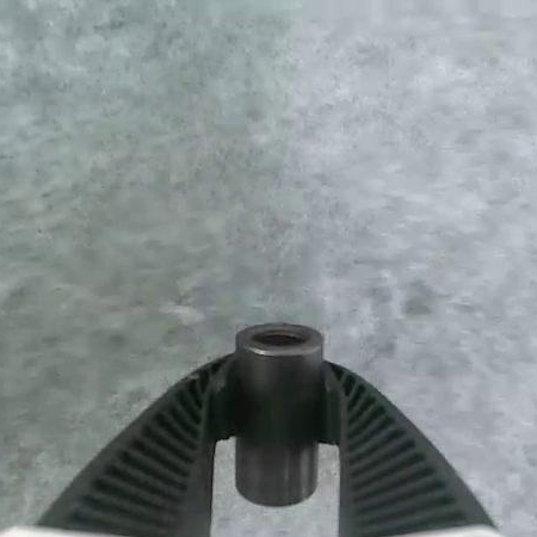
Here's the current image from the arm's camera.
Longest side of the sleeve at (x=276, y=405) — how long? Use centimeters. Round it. Approximately 4cm
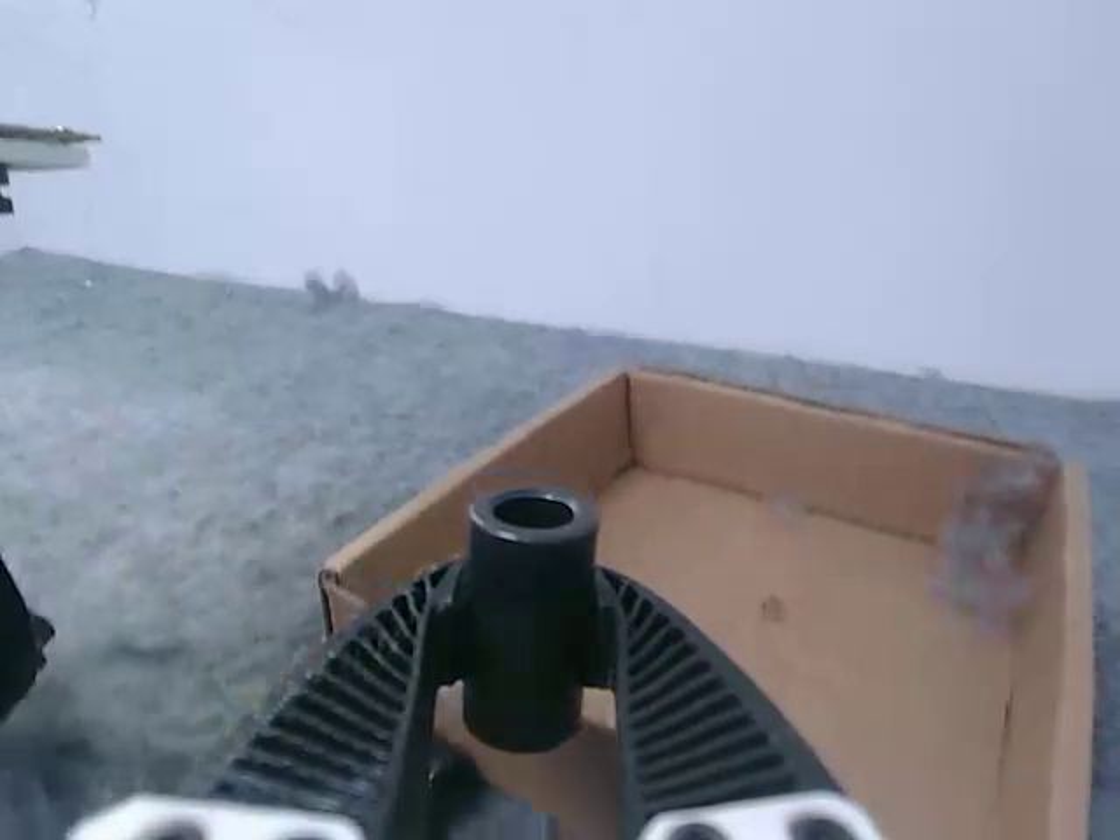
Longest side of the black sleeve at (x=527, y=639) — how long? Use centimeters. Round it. Approximately 4cm
